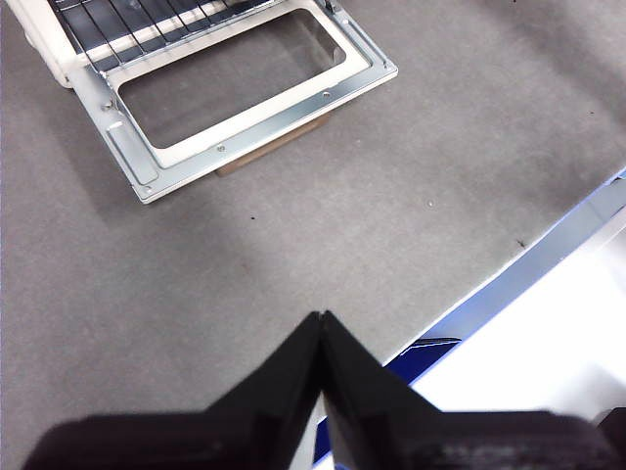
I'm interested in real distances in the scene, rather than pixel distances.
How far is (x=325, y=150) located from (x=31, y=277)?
0.302 meters

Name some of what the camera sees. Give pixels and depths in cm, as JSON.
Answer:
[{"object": "table", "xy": [294, 225], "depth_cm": 43.9}, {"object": "open door", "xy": [236, 93], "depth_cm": 49.1}]

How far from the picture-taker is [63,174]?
43.7 centimetres

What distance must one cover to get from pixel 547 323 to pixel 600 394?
0.074m

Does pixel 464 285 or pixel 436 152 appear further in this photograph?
pixel 436 152

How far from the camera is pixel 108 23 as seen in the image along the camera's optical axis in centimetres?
42.8

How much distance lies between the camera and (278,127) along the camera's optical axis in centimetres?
42.5

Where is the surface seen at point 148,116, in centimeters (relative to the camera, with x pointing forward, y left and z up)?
(47.0, 18.1, 12.6)

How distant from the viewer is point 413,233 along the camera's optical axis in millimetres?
448

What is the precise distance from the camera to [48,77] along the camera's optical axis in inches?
18.72

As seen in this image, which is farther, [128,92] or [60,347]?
[128,92]

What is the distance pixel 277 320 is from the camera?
40.3 centimetres

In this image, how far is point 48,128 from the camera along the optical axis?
0.454 meters

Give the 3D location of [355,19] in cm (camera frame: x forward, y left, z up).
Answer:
(54.4, -4.3, 26.4)

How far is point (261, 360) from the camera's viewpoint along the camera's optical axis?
390 millimetres

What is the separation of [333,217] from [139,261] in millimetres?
188

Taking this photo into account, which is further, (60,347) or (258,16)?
(258,16)

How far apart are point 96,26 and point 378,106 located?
290 mm
